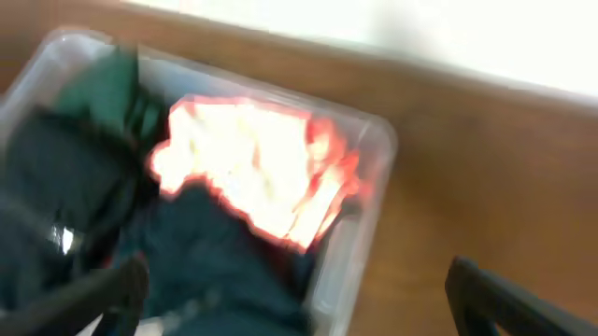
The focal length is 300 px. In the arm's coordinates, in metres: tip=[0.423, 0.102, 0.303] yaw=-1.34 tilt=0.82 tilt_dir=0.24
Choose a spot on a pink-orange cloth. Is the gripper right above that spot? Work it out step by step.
Pink-orange cloth: pixel (252, 163)
Where the gripper would land: (299, 288)
Offset right in the picture ≈ -0.048 m
Offset up in the picture ≈ 0.118 m
Picture right, in the arm's axes = (cos(yaw), sin(yaw)) = (cos(-1.34), sin(-1.34)) = (0.229, -0.973)
Picture up, in the arm's axes = (-sin(yaw), cos(yaw)) = (0.973, 0.229)
Move = offset right × picture right + offset up × picture up = -0.048 × (0.229, -0.973) + 0.118 × (0.973, 0.229) = (0.104, 0.074) m
Goal = tip + move = (0.423, 0.102) + (0.104, 0.074) = (0.527, 0.176) m
Distance to move = √(0.104² + 0.074²) = 0.128 m
Lined up (within 0.02 m)? 0.128 ≥ 0.02, so no
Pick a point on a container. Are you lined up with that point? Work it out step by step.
Container: pixel (368, 201)
Where the gripper would land: (299, 288)
Offset right in the picture ≈ 0.071 m
Offset up in the picture ≈ 0.082 m
Picture right, in the arm's axes = (cos(yaw), sin(yaw)) = (cos(-1.34), sin(-1.34)) = (0.229, -0.973)
Picture up, in the arm's axes = (-sin(yaw), cos(yaw)) = (0.973, 0.229)
Move = offset right × picture right + offset up × picture up = 0.071 × (0.229, -0.973) + 0.082 × (0.973, 0.229) = (0.096, -0.050) m
Goal = tip + move = (0.423, 0.102) + (0.096, -0.050) = (0.519, 0.052) m
Distance to move = √(0.096² + (-0.050)²) = 0.108 m
Lined up (within 0.02 m)? 0.108 ≥ 0.02, so no
